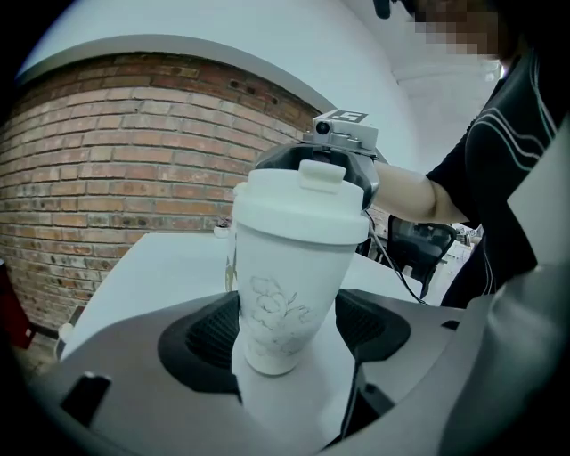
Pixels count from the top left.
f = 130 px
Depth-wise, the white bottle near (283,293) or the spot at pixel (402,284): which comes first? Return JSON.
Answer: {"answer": "white bottle near (283,293)"}
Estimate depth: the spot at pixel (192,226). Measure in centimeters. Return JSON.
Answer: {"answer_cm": 44.9}
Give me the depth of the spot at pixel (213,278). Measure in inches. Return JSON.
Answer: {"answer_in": 9.8}
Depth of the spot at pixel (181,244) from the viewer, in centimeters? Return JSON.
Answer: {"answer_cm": 34.9}
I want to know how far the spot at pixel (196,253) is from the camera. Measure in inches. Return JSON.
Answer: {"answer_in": 12.8}
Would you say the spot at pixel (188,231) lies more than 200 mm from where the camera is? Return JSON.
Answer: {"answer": true}
